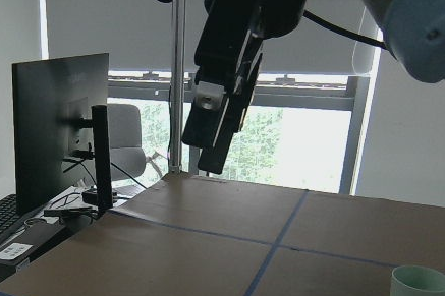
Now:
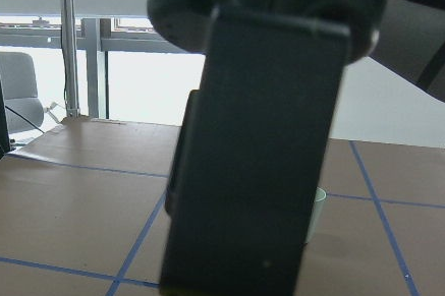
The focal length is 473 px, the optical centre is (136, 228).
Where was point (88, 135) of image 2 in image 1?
[188, 194]
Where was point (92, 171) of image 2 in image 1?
[190, 233]
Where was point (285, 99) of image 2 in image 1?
moved
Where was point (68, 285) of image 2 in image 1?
out of view
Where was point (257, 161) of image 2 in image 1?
moved
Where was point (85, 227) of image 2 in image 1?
[180, 295]
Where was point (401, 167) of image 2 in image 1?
out of view
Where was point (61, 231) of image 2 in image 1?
out of view
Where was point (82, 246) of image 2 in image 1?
out of view
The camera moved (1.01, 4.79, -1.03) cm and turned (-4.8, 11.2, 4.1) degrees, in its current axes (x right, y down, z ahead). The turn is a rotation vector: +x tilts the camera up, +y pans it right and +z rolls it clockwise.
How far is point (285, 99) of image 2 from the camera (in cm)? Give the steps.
In image 1: it moved, so can't triangulate
Depth ≈ 11.5 cm
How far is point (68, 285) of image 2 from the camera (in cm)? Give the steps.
In image 1: out of view, so can't triangulate
Depth ≈ 65.5 cm
